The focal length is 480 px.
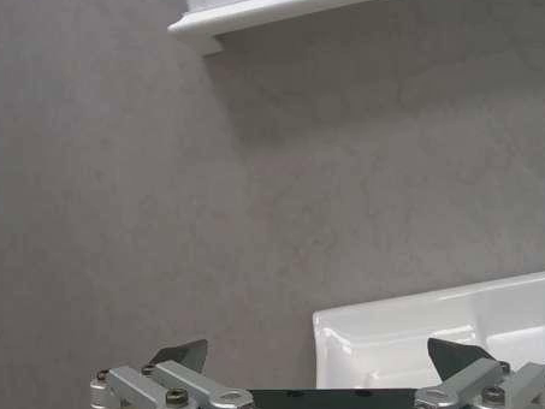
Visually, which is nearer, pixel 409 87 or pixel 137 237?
pixel 409 87

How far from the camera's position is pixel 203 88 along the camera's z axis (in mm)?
632

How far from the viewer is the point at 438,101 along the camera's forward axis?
1.987 feet

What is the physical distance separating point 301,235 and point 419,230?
16.0 centimetres

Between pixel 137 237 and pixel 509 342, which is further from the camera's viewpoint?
pixel 137 237

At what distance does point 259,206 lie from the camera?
65.0 cm

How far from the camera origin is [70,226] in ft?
2.23

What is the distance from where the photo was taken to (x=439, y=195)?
624 mm

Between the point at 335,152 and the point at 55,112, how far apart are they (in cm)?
37.8

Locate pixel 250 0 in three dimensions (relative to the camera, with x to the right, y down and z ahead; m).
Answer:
(-0.022, -0.211, 0.508)

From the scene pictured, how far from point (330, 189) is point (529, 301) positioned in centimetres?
30.7

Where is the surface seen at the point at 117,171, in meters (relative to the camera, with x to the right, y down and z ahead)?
(-0.212, -0.044, 0.661)

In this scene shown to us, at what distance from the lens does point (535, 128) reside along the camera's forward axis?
0.60m

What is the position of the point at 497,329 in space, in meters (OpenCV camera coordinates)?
(0.303, 0.167, 0.611)

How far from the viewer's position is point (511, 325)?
2.001ft

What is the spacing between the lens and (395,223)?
63.6cm

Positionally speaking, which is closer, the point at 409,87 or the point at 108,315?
the point at 409,87

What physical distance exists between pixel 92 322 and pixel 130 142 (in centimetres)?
27.4

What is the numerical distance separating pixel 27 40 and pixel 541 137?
681mm

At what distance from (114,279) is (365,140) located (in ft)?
1.32

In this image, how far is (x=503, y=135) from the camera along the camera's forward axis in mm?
604
